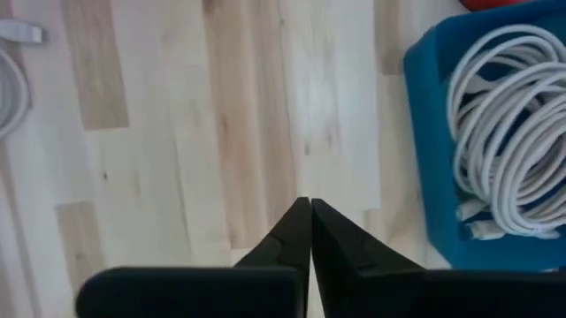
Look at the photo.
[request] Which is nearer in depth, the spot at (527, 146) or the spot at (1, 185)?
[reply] I'd say the spot at (527, 146).
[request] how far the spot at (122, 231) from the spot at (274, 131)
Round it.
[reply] Around 8 in, point to point.
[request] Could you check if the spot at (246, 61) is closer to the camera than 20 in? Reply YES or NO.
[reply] YES
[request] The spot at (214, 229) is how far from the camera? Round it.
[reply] It's about 12 in away.
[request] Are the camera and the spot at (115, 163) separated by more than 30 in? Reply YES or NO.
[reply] NO
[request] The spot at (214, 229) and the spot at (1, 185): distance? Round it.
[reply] roughly 9 in
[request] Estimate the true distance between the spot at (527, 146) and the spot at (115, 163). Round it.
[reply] 15 in
